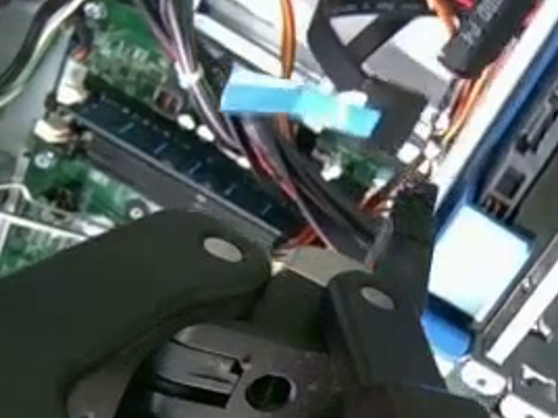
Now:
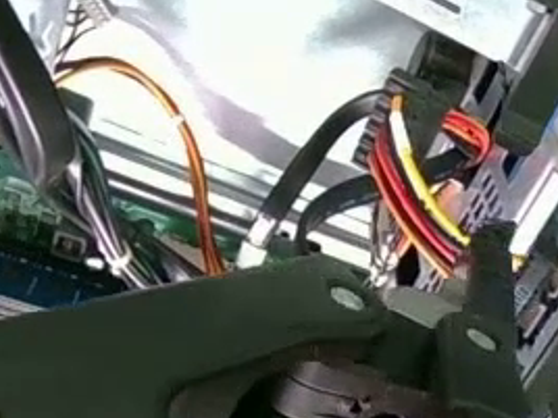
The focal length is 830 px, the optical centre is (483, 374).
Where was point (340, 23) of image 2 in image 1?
out of view
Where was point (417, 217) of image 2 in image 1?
out of view
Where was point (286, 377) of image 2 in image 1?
on the gripper
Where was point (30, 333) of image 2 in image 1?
on the gripper
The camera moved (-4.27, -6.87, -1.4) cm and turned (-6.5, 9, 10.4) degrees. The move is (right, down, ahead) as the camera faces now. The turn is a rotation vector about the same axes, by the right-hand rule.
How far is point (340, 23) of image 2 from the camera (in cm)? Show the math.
In image 1: out of view, so can't triangulate
Depth ≈ 29.7 cm
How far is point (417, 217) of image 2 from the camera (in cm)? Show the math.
In image 1: out of view, so can't triangulate
Depth ≈ 17.0 cm
